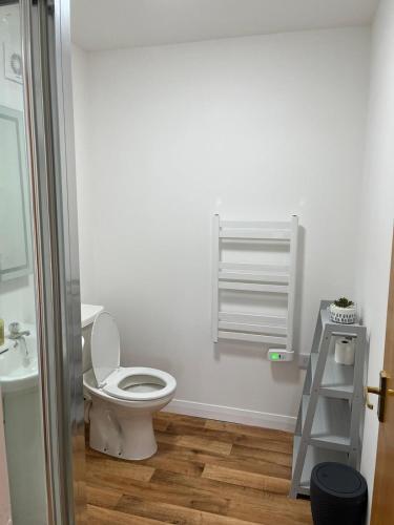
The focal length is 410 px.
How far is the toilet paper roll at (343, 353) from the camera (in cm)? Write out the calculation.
Edges: (344, 337), (344, 365)
Real size ≈ 15.0 cm
Size in the image = 365 - 337 = 28 px
Depth = focal length * real size / size in the image = 410 * 15.0 / 28 = 219.6 cm
